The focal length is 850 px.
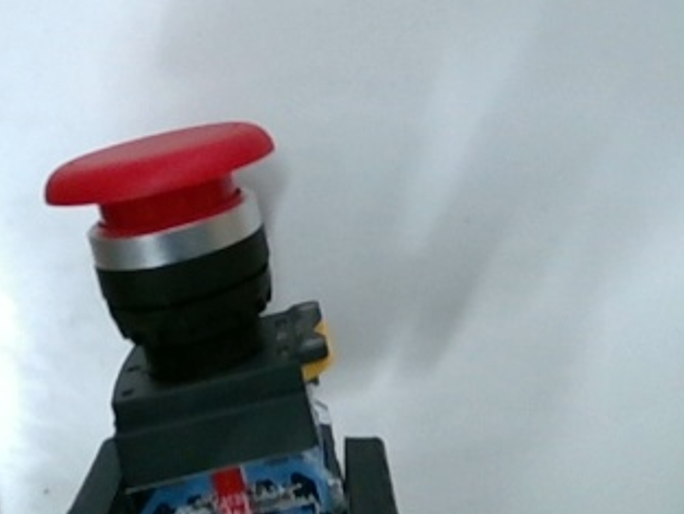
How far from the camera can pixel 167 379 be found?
0.472 ft

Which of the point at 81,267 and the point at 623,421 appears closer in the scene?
the point at 81,267

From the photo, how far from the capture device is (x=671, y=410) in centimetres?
22.0

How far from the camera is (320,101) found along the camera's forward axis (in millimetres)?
187

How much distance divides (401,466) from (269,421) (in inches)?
3.38

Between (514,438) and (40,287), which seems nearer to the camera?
(40,287)

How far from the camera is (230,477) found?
144 mm

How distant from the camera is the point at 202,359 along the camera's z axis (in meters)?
0.143

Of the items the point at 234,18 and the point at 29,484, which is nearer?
the point at 234,18

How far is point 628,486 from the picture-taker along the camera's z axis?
22.7 centimetres

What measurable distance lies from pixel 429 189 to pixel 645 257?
55 mm

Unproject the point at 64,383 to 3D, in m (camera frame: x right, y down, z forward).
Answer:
(-0.067, 0.030, 0.204)

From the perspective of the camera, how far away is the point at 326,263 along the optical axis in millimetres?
200

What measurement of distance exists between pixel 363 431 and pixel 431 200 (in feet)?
0.199

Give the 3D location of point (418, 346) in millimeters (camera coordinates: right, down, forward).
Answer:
(18, 21, 209)

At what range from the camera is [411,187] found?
0.641ft

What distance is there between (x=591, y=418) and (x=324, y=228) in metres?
0.084

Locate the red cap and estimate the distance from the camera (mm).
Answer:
[158, 171], 133 mm
